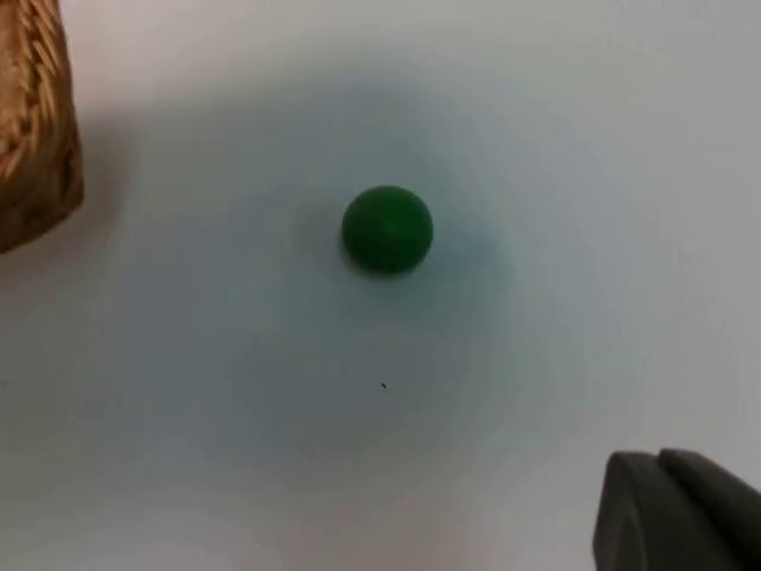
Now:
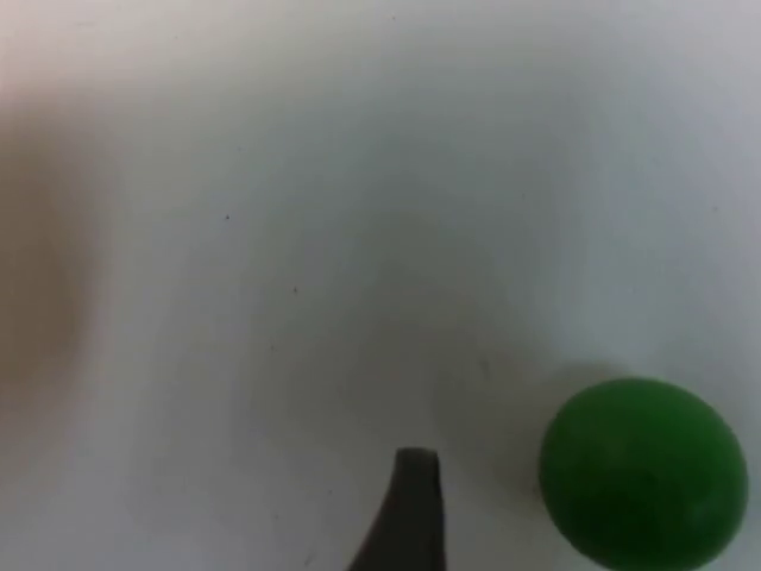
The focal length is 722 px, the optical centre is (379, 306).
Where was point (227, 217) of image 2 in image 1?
[200, 159]
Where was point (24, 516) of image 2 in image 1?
[91, 302]
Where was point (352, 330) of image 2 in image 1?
[263, 203]
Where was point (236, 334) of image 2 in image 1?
[204, 210]
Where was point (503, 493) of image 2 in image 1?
[340, 269]
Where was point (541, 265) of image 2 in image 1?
[354, 169]
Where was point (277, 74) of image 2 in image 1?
[225, 98]
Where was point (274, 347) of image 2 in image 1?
[223, 214]
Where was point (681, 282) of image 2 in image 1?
[419, 171]
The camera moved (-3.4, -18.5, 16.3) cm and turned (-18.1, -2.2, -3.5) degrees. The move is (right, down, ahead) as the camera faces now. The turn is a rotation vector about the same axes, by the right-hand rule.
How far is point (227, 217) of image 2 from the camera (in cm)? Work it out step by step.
Match in image 1: (200, 159)
Lens distortion: small
Corrected for the turn = (200, 159) rotated by (18.1, 2.2, 3.5) degrees = (226, -113)
Parallax in y = -113 - 217 = -330 px
Pixels from centre = -113 - 306 = -419 px
Depth = (focal length * move down - pixels from centre * move ahead) / parallax = (722 * (-18.5) - (-419) * 16.3) / (-330) = (-13357 - (-6829.7)) / (-330) = -6527.3 / (-330) = 19.8 cm
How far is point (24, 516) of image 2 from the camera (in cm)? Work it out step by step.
Match in image 1: (91, 302)
Lens distortion: small
Corrected for the turn = (91, 302) rotated by (18.1, 2.2, 3.5) degrees = (115, 49)
Parallax in y = 49 - 516 = -467 px
Pixels from centre = 49 - 306 = -257 px
Depth = (focal length * move down - pixels from centre * move ahead) / parallax = (722 * (-18.5) - (-257) * 16.3) / (-467) = (-13357 - (-4189.1)) / (-467) = -9167.9 / (-467) = 19.6 cm
